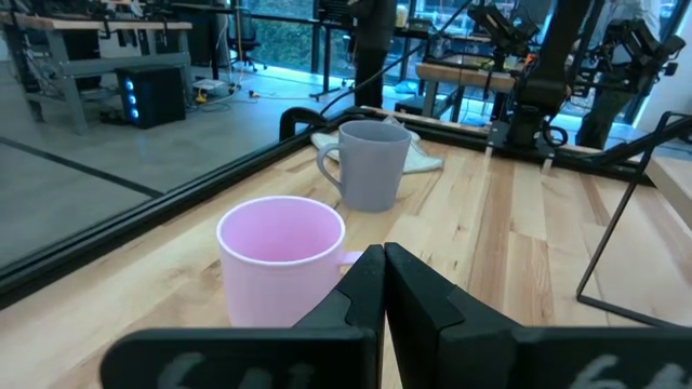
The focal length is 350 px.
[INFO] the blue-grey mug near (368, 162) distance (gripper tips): 0.305 m
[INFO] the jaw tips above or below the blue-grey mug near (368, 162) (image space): below
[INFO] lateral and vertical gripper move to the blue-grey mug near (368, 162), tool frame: 0.010 m right, 0.045 m down
